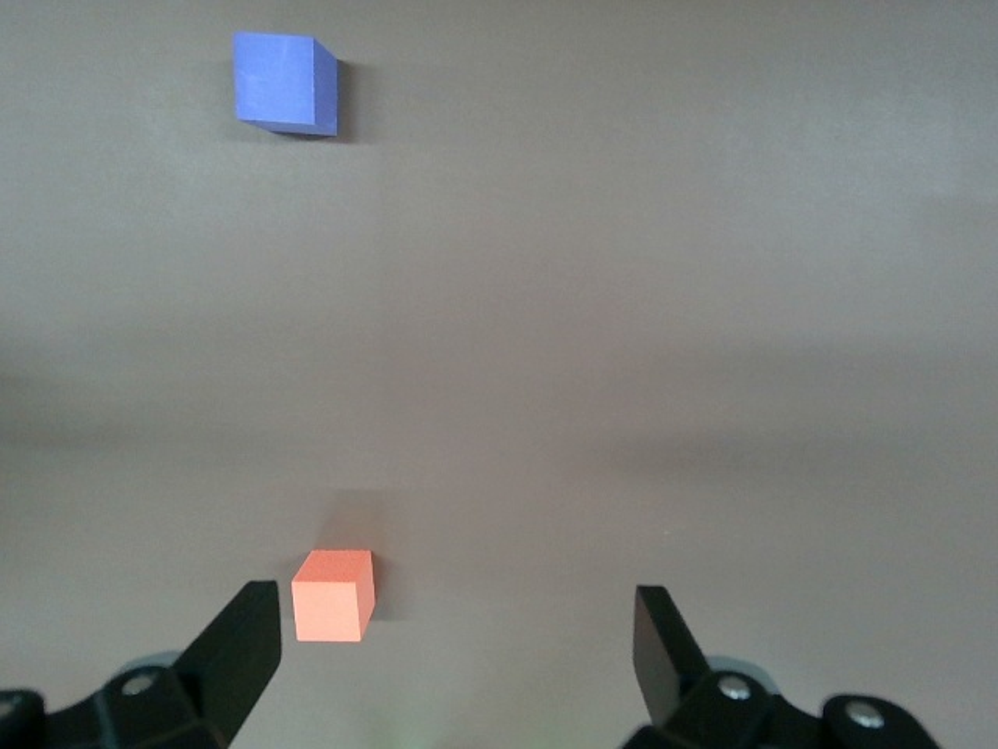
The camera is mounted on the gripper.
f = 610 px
Q: Cutting the print down the middle and keeping only the left piece, would you still have most of the blue block near (286, 74)?
A: yes
Q: After spinning the image a half circle, would the blue block near (286, 74) lie right or left of centre?
A: right
Q: Moving your eyes upward from the bottom of the picture, which do you hit first: the orange block near (334, 581) or the blue block near (286, 74)?
A: the orange block
Q: If the orange block near (334, 581) were moved to the opposite side of the gripper, would it then be to the right of the gripper from the camera's view?
A: yes
Q: To get farther from the orange block near (334, 581), which way should the gripper slide sideways in the camera's view, left or right?
A: right
